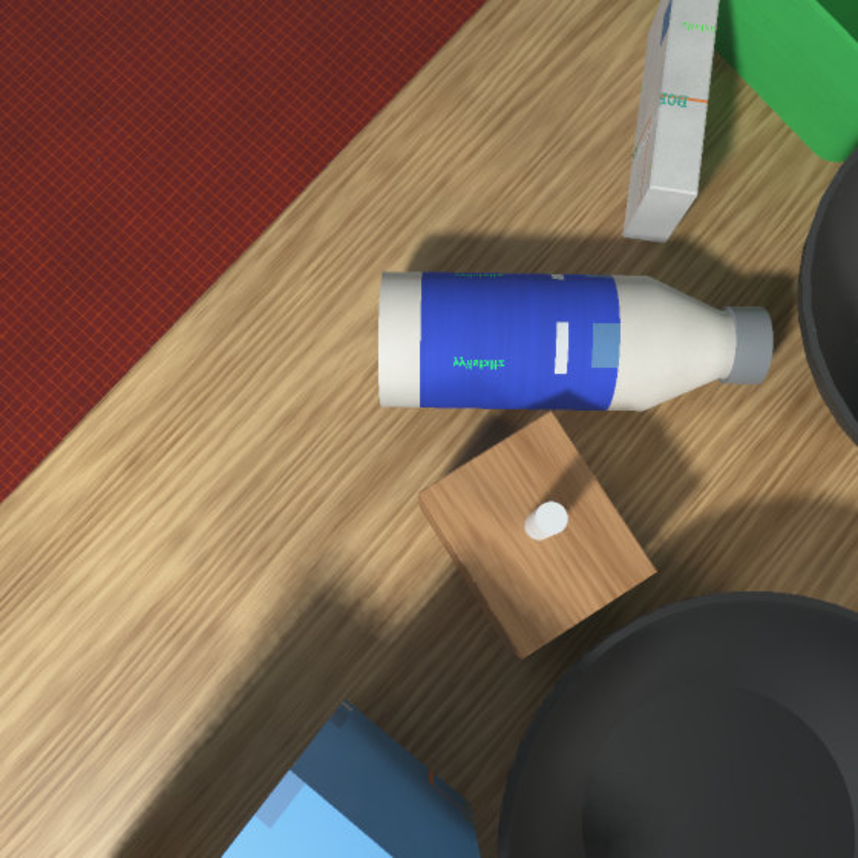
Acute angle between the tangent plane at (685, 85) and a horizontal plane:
0°
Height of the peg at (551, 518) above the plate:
33mm
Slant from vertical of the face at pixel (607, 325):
89°
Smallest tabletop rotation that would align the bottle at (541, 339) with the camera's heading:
89°
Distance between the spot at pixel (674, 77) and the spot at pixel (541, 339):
117mm
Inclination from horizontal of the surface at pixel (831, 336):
39°
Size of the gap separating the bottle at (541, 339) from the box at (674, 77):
27mm
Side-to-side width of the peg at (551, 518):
10mm
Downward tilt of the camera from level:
80°
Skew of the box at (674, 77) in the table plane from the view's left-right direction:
81°
